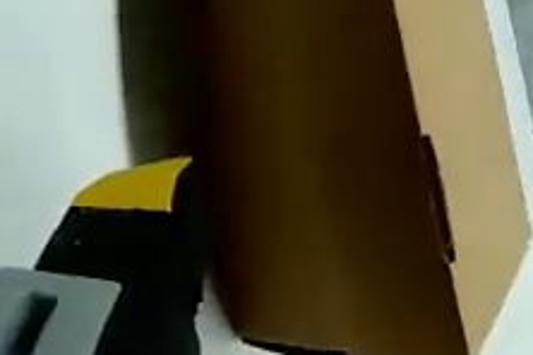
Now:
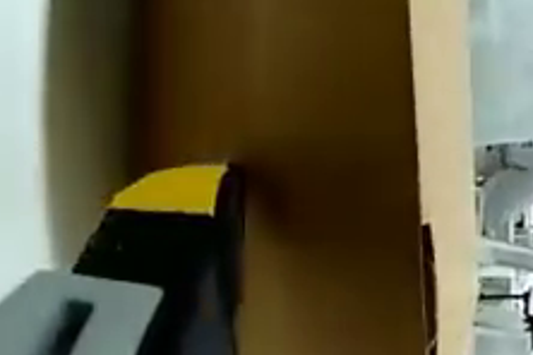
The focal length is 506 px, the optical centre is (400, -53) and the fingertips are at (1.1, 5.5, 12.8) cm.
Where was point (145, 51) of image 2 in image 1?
[203, 56]
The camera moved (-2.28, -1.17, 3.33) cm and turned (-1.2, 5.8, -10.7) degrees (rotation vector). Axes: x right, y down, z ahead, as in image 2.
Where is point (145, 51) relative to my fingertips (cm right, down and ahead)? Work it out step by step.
In image 1: (203, 56)
Lens distortion: too large to triangulate
Depth by eye ≈ 14.8 cm
Right of the camera ≈ -8.4 cm
Down from the camera ≈ 3.4 cm
From the fingertips = (right, down, depth) - fingertips = (-8.4, 3.4, 14.8) - (1.1, 5.5, 12.8) = (-9.5, -2.1, 2.0) cm
Between the fingers? no
